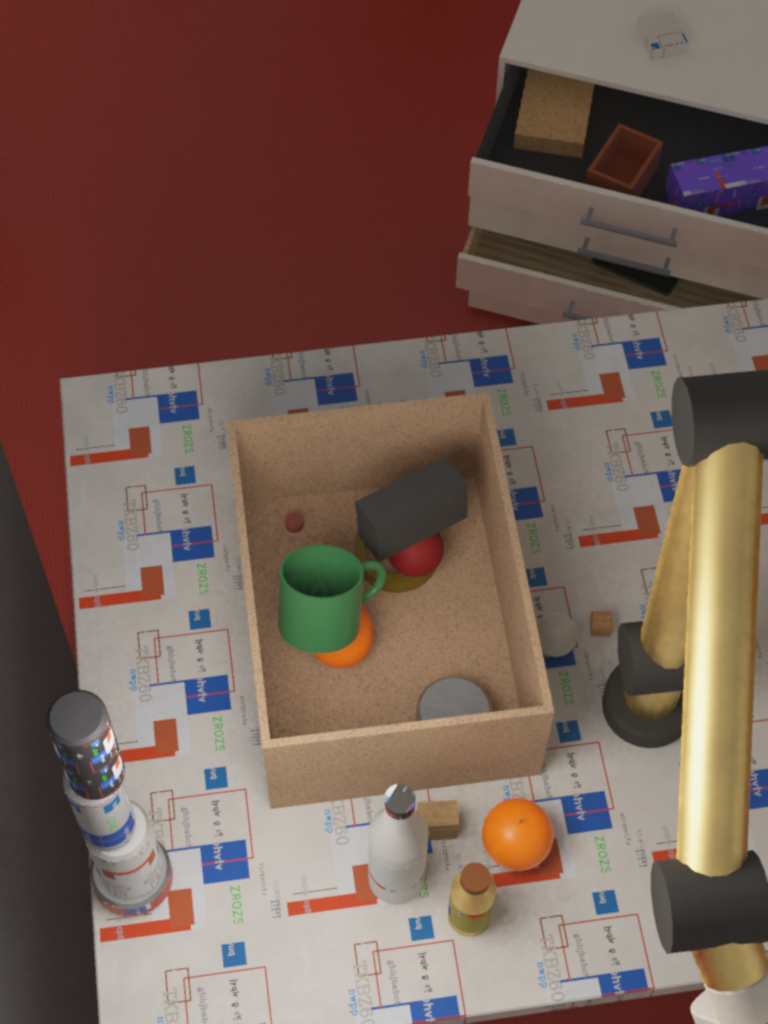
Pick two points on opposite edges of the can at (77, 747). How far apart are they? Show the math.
Actual size ~ 5.1 cm
Edge pixels: (57, 754), (114, 735)
Apparent size = sqrt((114 - 57)**2 + (754 - 735)**2) = 60 px
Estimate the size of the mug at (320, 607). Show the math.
Actual size ~ 12.0 cm
Edge pixels: (305, 651), (341, 548)
Apparent size = sqrt((341 - 305)**2 + (651 - 548)**2) = 109 px
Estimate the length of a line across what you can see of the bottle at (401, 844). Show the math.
Actual size ~ 5.8 cm
Edge pixels: (369, 844), (427, 844)
Apparent size = 427 - 369 = 58 px
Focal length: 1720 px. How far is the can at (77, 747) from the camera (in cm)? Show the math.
Depth = focal length * actual size / apparent size = 1720 * 5.1 / 60 = 146.2 cm
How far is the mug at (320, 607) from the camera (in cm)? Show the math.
Depth = focal length * actual size / apparent size = 1720 * 12.0 / 109 = 189.4 cm
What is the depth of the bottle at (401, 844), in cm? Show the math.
Depth = focal length * actual size / apparent size = 1720 * 5.8 / 58 = 172.0 cm
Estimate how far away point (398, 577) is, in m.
2.01
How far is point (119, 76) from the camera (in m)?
3.58
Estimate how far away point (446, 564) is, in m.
2.04
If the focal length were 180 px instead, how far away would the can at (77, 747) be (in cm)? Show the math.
Depth = focal length * actual size / apparent size = 180 * 5.1 / 60 = 15.3 cm
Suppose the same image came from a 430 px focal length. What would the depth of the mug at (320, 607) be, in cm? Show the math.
Depth = focal length * actual size / apparent size = 430 * 12.0 / 109 = 47.3 cm
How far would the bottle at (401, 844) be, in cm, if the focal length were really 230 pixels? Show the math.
Depth = focal length * actual size / apparent size = 230 * 5.8 / 58 = 23.0 cm
